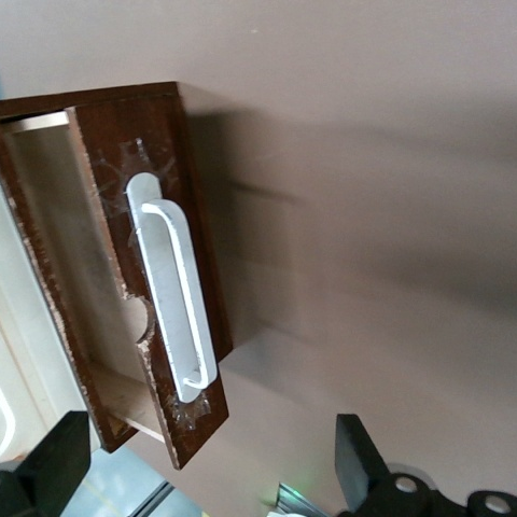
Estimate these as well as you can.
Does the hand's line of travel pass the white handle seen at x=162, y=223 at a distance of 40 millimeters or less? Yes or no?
no
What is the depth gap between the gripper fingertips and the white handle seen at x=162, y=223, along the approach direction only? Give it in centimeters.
Looks like 18.7 centimeters.
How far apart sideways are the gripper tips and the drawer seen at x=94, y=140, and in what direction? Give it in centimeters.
8.8 centimeters to the left to line up with the drawer seen at x=94, y=140.
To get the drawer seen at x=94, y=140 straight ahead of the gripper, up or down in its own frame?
To aim directly at the drawer seen at x=94, y=140, the end effector must shift, in its own frame, up.
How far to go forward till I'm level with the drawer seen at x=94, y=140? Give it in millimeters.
That'd be 145 millimeters.
